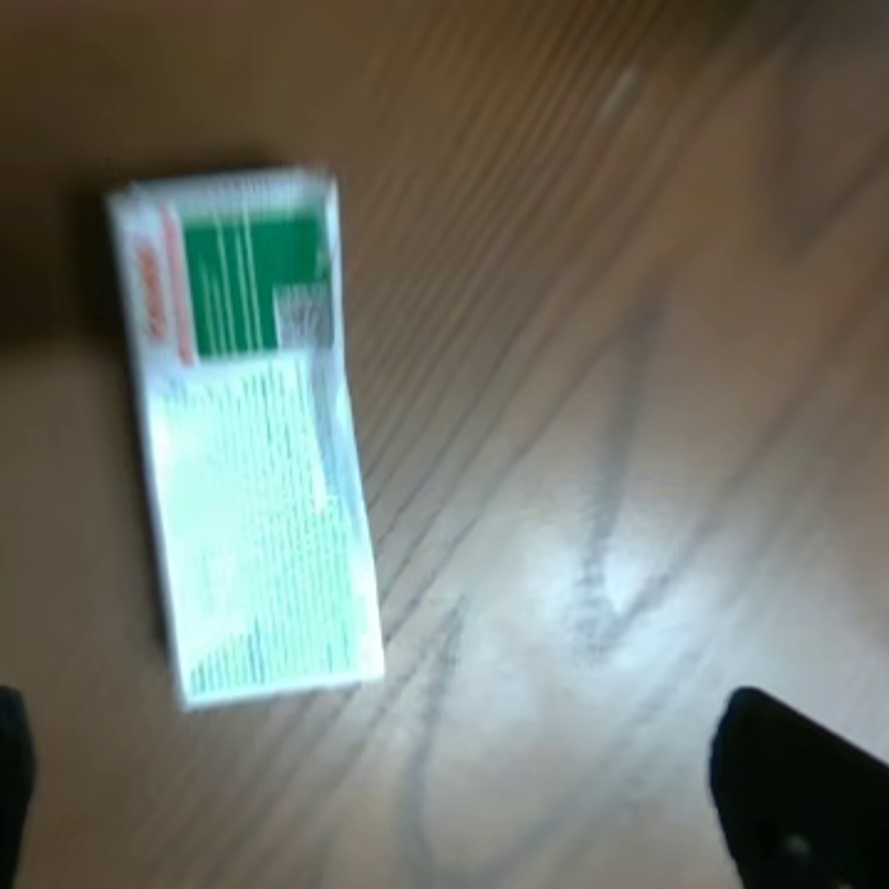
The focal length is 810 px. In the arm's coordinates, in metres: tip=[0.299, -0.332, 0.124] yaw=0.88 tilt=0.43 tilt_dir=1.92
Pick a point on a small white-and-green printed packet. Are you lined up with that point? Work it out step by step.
Small white-and-green printed packet: at (251, 434)
Where the gripper would land: (269, 549)
Gap right in the image ≈ -0.005 m
Gap up in the image ≈ 0.027 m
Image right, in the arm's axes = (cos(yaw), sin(yaw)) = (cos(0.88), sin(0.88)) = (0.637, 0.771)
Image up, in the arm's axes = (-sin(yaw), cos(yaw)) = (-0.771, 0.637)
Move = gap right × image right + gap up × image up = -0.005 × (0.637, 0.771) + 0.027 × (-0.771, 0.637) = (-0.024, 0.013) m
Goal = tip + move = (0.299, -0.332) + (-0.024, 0.013) = (0.275, -0.319) m
Length of the move = √((-0.024)² + 0.013²) = 0.027 m
Lined up (within 0.02 m)? 0.027 ≥ 0.02, so no
